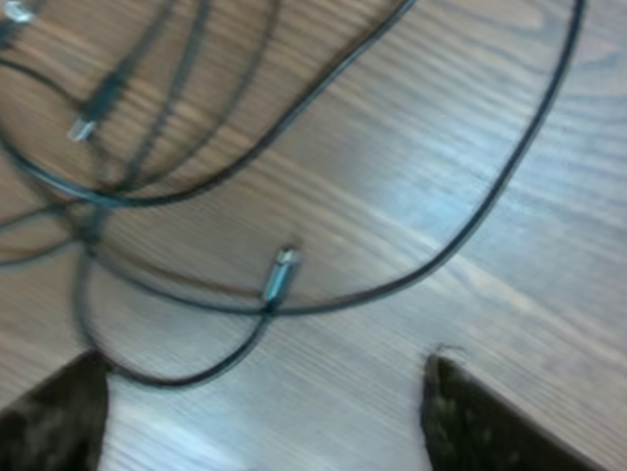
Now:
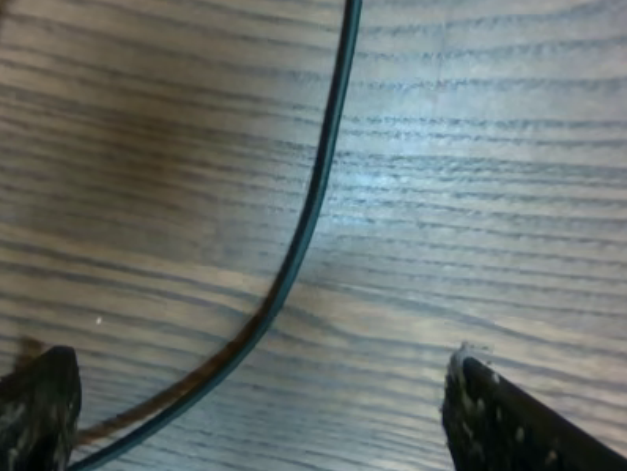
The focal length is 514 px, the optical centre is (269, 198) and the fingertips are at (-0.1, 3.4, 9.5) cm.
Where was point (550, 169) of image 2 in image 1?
out of view
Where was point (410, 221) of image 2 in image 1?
[535, 239]
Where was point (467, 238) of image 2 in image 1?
[564, 260]
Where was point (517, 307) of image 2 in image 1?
[580, 310]
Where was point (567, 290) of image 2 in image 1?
[615, 309]
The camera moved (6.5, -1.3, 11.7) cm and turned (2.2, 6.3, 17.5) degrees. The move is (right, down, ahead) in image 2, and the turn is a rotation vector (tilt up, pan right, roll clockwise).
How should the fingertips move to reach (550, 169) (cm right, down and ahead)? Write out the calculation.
Match in image 1: out of view, so can't triangulate
Estimated depth ≈ 15.3 cm
Right of the camera = (x − centre x) × depth / focal length = (550 − 269) × 15.3 / 514 = 8.4 cm
Down from the camera = (y − centre y) × depth / focal length = (169 − 198) × 15.3 / 514 = -0.9 cm
From the fingertips = (right, down, depth) − fingertips = (8.4, -0.9, 15.3) − (-0.1, 3.4, 9.5) = (8.5, -4.3, 5.8) cm
Between the fingers? no
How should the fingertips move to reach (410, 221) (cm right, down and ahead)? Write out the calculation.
Match in image 1: (535, 239)
Lens distortion: small
Corrected for the turn = (535, 239) rotated by (-2.2, -6.3, -17.5) degrees = (471, 186)
Parallax in x = 471 − 410 = 61 px
Pixels from centre = 471 − 269 = 202 px
Depth = (focal length × move right − pixels from centre × move ahead) / parallax = (514 × 6.5 − 202 × 11.7) / 61 = (3341 − 2363.4) / 61 = 977.6 / 61 = 16.0 cm
Right of the camera = (x − centre x) × depth / focal length = (410 − 269) × 16.0 / 514 = 4.4 cm
Down from the camera = (y − centre y) × depth / focal length = (221 − 198) × 16.0 / 514 = 0.7 cm
From the fingertips = (right, down, depth) − fingertips = (4.4, 0.7, 16.0) − (-0.1, 3.4, 9.5) = (4.5, -2.7, 6.5) cm
Between the fingers? no
